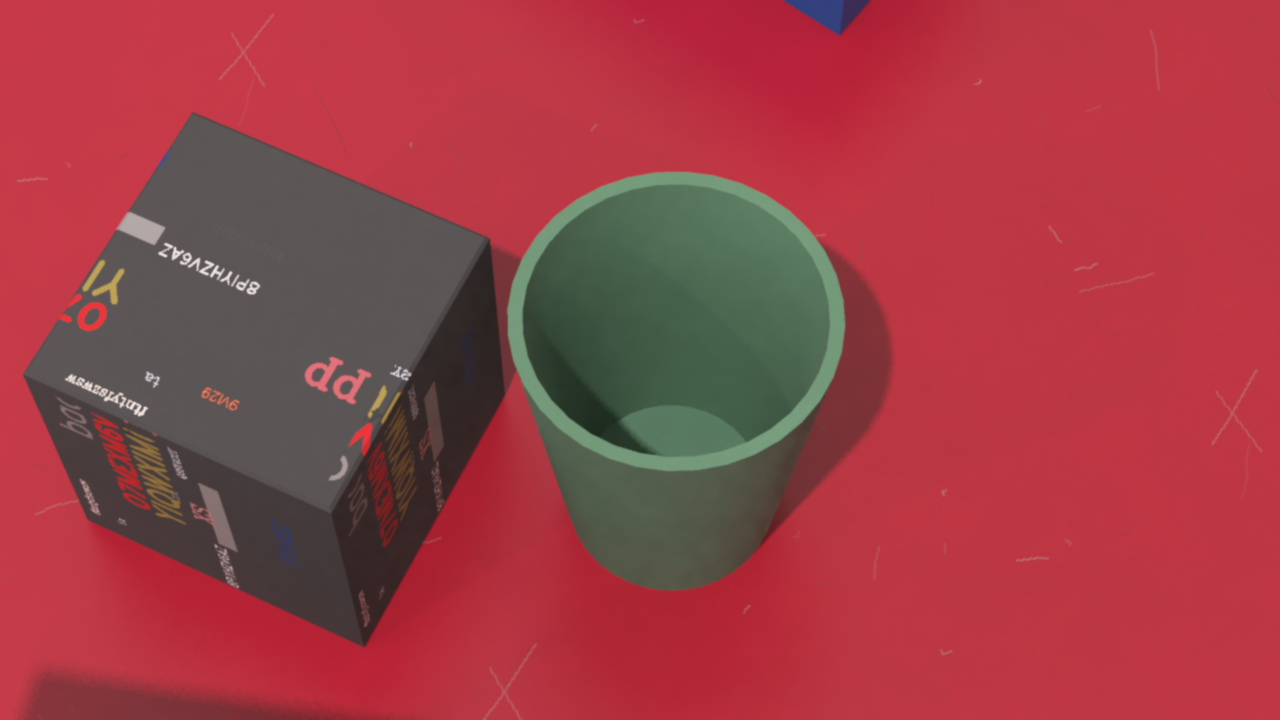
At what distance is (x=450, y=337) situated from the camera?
1.897 ft

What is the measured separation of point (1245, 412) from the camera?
64.2cm

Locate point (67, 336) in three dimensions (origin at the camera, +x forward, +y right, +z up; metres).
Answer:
(0.565, -0.117, 0.005)

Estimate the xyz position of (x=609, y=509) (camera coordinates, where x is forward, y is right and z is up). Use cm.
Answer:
(57.4, -0.6, -3.1)

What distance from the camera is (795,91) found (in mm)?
681

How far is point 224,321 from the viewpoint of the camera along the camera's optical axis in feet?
1.858

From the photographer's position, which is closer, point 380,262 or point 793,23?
point 380,262

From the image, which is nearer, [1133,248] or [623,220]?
[623,220]

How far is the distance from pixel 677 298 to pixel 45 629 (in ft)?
0.525

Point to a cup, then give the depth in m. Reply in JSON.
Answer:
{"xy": [674, 367], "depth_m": 0.625}

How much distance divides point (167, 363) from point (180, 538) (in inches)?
2.37

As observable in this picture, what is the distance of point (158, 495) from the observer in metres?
0.589

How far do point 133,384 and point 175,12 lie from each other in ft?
0.529

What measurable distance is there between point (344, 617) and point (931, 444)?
142mm

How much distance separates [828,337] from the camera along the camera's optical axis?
21.74 inches

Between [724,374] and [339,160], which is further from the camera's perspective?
[339,160]

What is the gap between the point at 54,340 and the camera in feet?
1.851

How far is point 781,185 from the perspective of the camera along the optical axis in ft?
2.196
